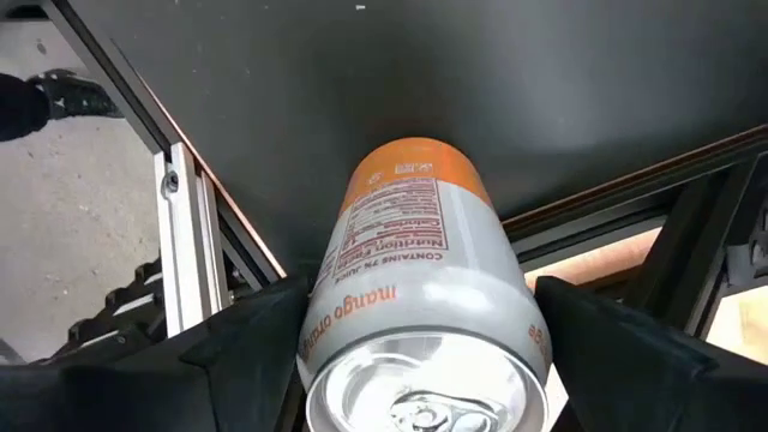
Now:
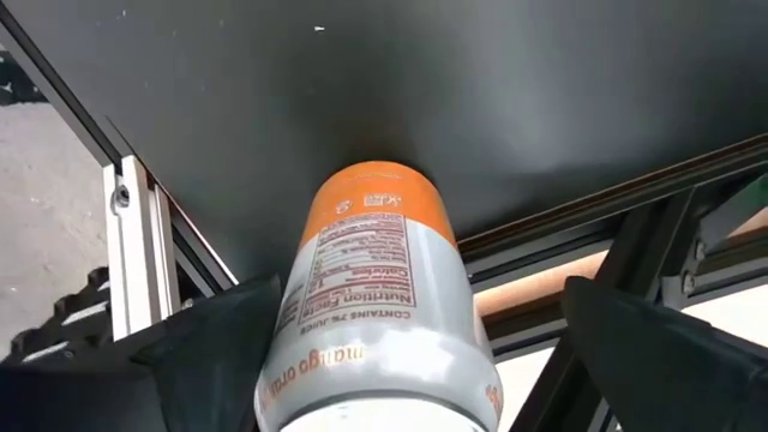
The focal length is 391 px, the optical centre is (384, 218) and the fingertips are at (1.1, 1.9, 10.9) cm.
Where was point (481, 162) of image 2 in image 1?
[515, 141]
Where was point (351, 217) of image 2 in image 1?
[382, 184]
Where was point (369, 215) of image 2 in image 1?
[400, 180]
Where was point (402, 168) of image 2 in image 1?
[432, 141]
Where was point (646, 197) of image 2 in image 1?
[702, 169]
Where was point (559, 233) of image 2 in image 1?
[609, 209]
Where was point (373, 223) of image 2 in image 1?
[405, 186]
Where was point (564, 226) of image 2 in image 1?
[613, 202]
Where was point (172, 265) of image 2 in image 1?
[219, 252]
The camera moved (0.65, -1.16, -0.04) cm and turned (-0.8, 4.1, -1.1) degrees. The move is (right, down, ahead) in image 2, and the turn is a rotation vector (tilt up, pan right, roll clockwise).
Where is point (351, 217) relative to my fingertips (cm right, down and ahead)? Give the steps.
In image 1: (382, 184)
Lens distortion: small
Without the rotation = (382, 184) rotated by (0.8, -4.1, 1.1) degrees = (355, 178)
Parallax in y = 178 − 217 = -39 px
Pixels from centre = 178 − 218 = -40 px
Depth = (focal length × move down − pixels from centre × move ahead) / parallax = (391 × (-1.16) − (-40) × (-0.04)) / (-39) = (-453.56 − 1.6) / (-39) = -455.16 / (-39) = 11.7 cm
Right of the camera = (x − centre x) × depth / focal length = (351 − 384) × 11.7 / 391 = -1.0 cm
Down from the camera = (y − centre y) × depth / focal length = (217 − 218) × 11.7 / 391 = 0.0 cm
Offset = (right, down, depth) − fingertips = (-1.0, 0.0, 11.7) − (1.1, 1.9, 10.9) = (-2.1, -1.9, 0.8) cm
If I closed now, would that point be between the fingertips? maybe
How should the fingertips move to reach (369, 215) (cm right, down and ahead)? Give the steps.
In image 1: (400, 180)
Lens distortion: small
Without the rotation = (400, 180) rotated by (0.8, -4.1, 1.1) degrees = (373, 175)
Parallax in y = 175 − 215 = -40 px
Pixels from centre = 175 − 218 = -43 px
Depth = (focal length × move down − pixels from centre × move ahead) / parallax = (391 × (-1.16) − (-43) × (-0.04)) / (-40) = (-453.56 − 1.72) / (-40) = -455.28 / (-40) = 11.4 cm
Right of the camera = (x − centre x) × depth / focal length = (369 − 384) × 11.4 / 391 = -0.4 cm
Down from the camera = (y − centre y) × depth / focal length = (215 − 218) × 11.4 / 391 = -0.1 cm
Offset = (right, down, depth) − fingertips = (-0.4, -0.1, 11.4) − (1.1, 1.9, 10.9) = (-1.5, -2.0, 0.5) cm
If I closed now, would that point be between the fingertips? maybe
